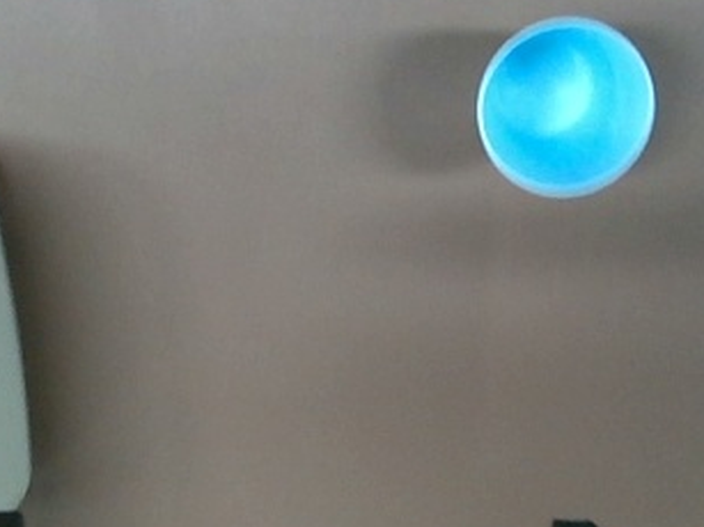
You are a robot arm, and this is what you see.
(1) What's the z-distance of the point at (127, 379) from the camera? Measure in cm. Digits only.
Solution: 53.5
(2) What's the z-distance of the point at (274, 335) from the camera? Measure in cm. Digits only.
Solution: 52.1
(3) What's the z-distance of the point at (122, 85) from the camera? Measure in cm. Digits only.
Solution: 47.9
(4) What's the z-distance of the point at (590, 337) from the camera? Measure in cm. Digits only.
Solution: 51.2
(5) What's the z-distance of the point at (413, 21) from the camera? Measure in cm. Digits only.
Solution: 46.2
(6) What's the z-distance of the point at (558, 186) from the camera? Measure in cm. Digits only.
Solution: 40.5
